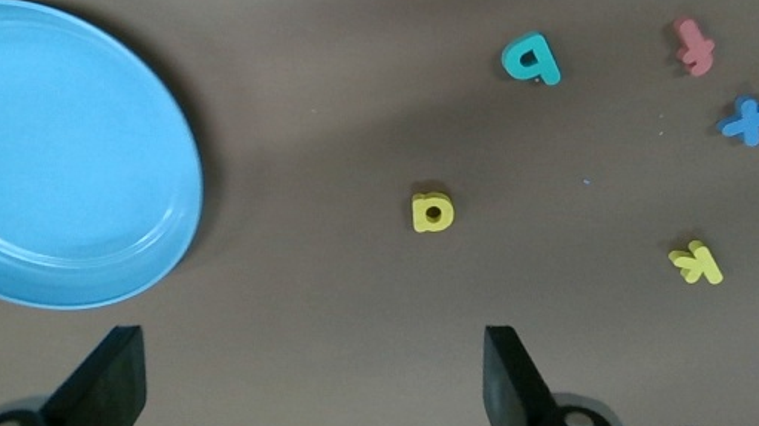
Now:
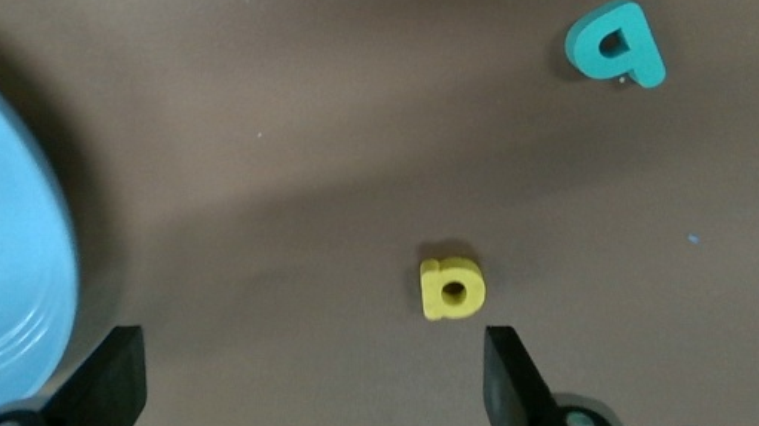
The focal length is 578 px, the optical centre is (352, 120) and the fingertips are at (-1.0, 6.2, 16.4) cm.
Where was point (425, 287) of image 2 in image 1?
[415, 210]
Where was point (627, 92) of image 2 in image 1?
[538, 88]
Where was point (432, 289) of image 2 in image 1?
[419, 211]
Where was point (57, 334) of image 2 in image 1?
[183, 233]
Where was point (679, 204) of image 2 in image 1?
[575, 159]
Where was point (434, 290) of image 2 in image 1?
[421, 212]
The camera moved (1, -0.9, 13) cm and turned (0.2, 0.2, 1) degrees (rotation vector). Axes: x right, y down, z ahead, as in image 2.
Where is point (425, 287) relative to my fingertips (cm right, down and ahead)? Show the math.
Match in image 1: (415, 210)
Lens distortion: small
With the camera's turn undone = (415, 210) rotated by (-0.2, -0.2, -1) degrees = (415, 211)
Shift in y = 211 - 287 = -76 px
Pixels from centre = 211 - 120 = 91 px
Depth = (focal length · move down - pixels from centre · move ahead) / shift = (578 · (-0.9) - 91 · 13) / (-76) = (-520.2 - 1183) / (-76) = -1703.2 / (-76) = 22.4 cm
Right of the camera = (x - centre x) · depth / focal length = (425 - 352) · 22.4 / 578 = 2.8 cm
Down from the camera = (y - centre y) · depth / focal length = (287 - 120) · 22.4 / 578 = 6.5 cm
Offset = (right, down, depth) - fingertips = (2.8, 6.5, 22.4) - (-1.0, 6.2, 16.4) = (3.8, 0.3, 6.0) cm
Is that point where the fingertips would close? no
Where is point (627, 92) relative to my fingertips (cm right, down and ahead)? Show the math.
Match in image 1: (538, 88)
Lens distortion: small
With the camera's turn undone = (538, 88) rotated by (-0.2, -0.2, -1) degrees = (535, 87)
Shift in x = 535 - 627 = -92 px
Pixels from centre = 535 - 352 = 183 px
Depth = (focal length · move right - pixels from centre · move ahead) / shift = (578 · 1 - 183 · 13) / (-92) = (578 - 2379) / (-92) = -1801 / (-92) = 19.6 cm
Right of the camera = (x - centre x) · depth / focal length = (627 - 352) · 19.6 / 578 = 9.3 cm
Down from the camera = (y - centre y) · depth / focal length = (92 - 120) · 19.6 / 578 = -0.9 cm
Offset = (right, down, depth) - fingertips = (9.3, -0.9, 19.6) - (-1.0, 6.2, 16.4) = (10.3, -7.1, 3.2) cm
Is that point where the fingertips would close? no
